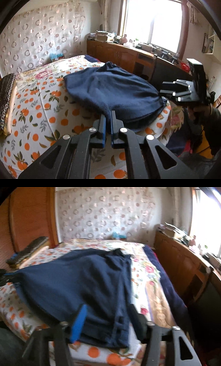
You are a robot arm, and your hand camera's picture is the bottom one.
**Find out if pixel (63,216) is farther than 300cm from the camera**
No

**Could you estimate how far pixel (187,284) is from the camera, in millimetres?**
1002

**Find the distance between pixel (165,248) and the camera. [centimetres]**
156.4

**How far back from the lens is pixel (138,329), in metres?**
0.079

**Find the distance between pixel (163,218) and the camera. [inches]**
66.5

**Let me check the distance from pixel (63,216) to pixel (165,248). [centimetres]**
242.5

